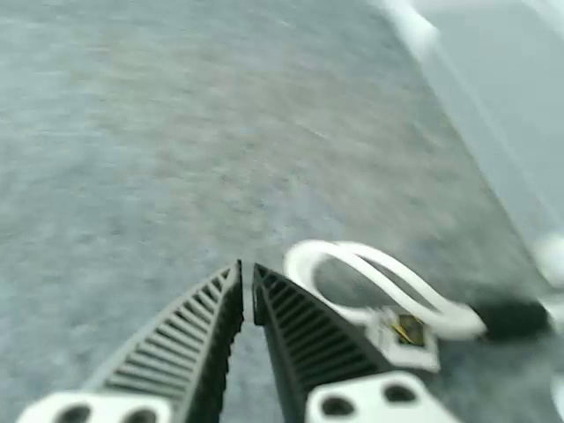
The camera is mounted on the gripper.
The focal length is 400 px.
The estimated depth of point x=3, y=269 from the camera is 8.7 in.
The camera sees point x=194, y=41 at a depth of 12.6 in.
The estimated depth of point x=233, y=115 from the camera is 10.8 in.
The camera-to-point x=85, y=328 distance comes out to 8.0 in.
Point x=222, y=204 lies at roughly 9.4 in from the camera.
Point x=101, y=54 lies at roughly 12.5 in from the camera.
